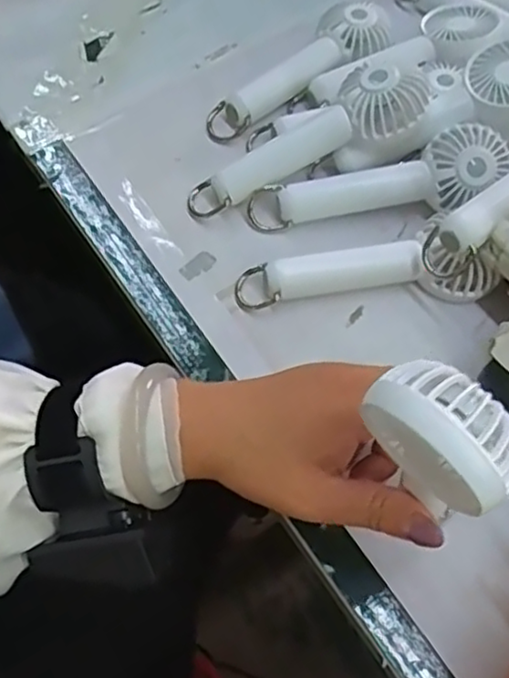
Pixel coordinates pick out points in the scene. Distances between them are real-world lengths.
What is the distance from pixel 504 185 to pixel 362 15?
19.0cm

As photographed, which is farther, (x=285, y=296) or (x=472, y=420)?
(x=285, y=296)

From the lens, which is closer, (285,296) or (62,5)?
(285,296)

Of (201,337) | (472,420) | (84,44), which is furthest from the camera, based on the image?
(84,44)

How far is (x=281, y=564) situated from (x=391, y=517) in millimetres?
767

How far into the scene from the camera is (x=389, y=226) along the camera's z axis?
0.433 metres

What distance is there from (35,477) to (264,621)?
76.9 cm

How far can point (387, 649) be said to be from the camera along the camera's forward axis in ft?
1.035

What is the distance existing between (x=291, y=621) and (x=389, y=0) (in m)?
0.823

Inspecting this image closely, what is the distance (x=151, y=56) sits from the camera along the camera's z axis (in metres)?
0.513

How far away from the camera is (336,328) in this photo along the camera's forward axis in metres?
0.402

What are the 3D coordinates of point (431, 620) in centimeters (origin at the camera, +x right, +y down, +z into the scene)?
(8.6, 13.8, 32.1)

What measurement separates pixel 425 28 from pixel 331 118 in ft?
0.435

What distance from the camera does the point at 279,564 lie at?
3.285 ft

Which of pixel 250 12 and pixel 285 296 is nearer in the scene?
pixel 285 296

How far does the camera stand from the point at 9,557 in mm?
329

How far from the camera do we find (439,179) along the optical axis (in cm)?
41.3

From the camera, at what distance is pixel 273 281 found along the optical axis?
15.58 inches

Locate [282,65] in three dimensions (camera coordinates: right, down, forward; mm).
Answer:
(20, -198, 482)

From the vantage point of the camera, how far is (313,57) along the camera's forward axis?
0.484 m

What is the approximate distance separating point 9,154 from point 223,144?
46.2 centimetres

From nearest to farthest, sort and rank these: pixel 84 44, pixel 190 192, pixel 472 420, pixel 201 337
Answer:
1. pixel 472 420
2. pixel 201 337
3. pixel 190 192
4. pixel 84 44

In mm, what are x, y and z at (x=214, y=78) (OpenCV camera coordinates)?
(-30, -196, 504)
